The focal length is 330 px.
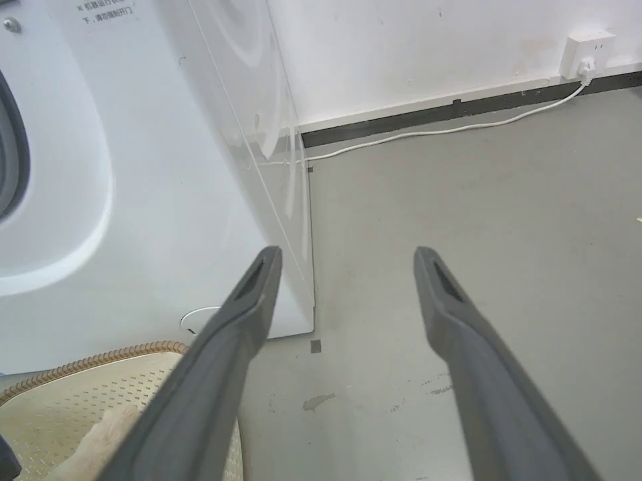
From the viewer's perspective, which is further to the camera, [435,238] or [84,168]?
[435,238]

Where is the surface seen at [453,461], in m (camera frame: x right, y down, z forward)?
(0.157, 0.264, 0.378)

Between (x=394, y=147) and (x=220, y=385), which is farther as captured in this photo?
(x=394, y=147)

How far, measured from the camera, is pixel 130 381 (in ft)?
1.388

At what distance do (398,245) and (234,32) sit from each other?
0.418 m

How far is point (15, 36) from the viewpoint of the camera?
0.672ft

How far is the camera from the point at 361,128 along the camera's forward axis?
2.683ft

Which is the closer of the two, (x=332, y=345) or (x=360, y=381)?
(x=360, y=381)

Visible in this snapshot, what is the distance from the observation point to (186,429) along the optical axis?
2.23 inches

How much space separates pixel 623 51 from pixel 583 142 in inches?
11.22

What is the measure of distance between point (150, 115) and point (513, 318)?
514 mm

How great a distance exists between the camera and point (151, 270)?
1.162 feet

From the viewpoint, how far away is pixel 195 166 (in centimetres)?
26.0

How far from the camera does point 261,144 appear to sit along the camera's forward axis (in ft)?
1.207

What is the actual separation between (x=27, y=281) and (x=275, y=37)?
0.585 metres

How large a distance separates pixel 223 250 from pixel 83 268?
0.481 ft

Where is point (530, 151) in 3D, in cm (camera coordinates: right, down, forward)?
(45.8, -19.6, 68.4)

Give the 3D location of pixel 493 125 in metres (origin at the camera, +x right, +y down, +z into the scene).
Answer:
(0.414, -0.278, 0.758)

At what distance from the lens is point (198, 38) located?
0.228 metres

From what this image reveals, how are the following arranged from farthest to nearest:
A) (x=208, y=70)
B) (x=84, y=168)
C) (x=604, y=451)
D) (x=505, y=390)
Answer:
(x=604, y=451) → (x=84, y=168) → (x=208, y=70) → (x=505, y=390)

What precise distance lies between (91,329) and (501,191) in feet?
2.365

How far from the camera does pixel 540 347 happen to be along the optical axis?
439 mm

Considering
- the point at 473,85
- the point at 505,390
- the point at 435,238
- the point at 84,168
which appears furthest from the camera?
the point at 473,85
